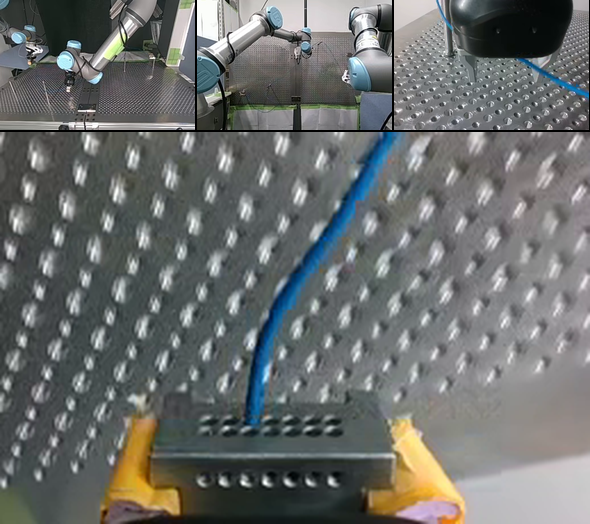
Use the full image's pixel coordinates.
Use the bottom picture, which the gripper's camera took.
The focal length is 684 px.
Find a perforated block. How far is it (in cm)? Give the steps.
Location: (274, 440)
Endpoints: (150, 461), (389, 450)
Apparent span = √((389 − 150)² + (461 − 450)²) = 239 px
Physical span ≈ 4.0 cm
Depth = focal length × physical span / apparent span = 684 × 4.0 / 239 = 11.4 cm
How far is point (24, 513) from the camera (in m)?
0.365
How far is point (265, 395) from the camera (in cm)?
30.5
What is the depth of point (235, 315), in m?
0.275
